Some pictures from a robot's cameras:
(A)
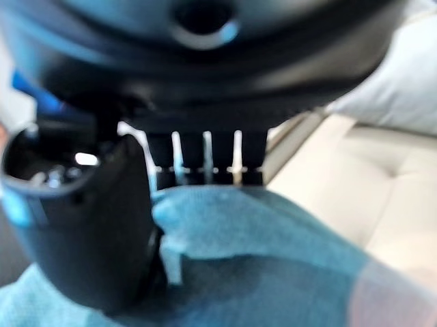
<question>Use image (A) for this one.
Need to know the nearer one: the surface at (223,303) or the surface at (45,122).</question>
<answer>surface at (45,122)</answer>
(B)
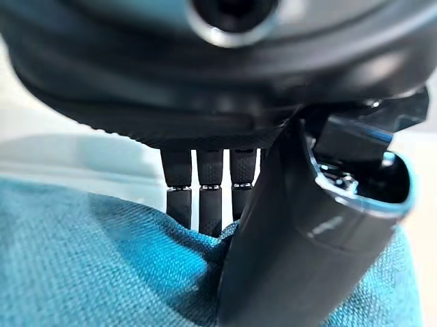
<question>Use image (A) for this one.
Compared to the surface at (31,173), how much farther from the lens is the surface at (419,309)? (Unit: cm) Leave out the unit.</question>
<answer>4.9</answer>
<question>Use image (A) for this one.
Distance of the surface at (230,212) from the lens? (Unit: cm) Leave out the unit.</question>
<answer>10.1</answer>
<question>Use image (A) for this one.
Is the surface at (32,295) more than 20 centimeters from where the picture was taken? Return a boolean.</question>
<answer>false</answer>
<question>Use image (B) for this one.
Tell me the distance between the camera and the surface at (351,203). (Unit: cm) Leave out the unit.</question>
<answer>4.8</answer>
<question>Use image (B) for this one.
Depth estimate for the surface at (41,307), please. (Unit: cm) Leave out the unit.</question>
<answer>7.5</answer>
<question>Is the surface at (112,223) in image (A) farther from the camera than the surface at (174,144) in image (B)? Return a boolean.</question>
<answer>false</answer>
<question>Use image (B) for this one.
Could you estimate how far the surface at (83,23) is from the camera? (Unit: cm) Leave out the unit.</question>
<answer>4.4</answer>
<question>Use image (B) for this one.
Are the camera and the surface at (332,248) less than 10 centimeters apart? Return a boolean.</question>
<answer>true</answer>
